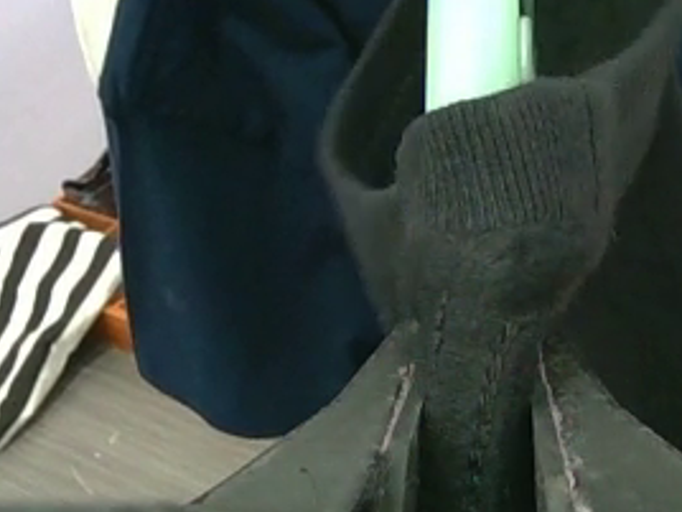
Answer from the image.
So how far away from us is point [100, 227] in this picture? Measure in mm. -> 899 mm
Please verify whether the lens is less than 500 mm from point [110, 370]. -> no
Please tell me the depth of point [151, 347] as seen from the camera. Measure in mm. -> 543 mm
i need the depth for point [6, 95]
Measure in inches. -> 39.2 in
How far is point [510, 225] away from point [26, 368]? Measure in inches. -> 30.0 in
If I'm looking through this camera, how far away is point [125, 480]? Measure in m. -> 0.752 m
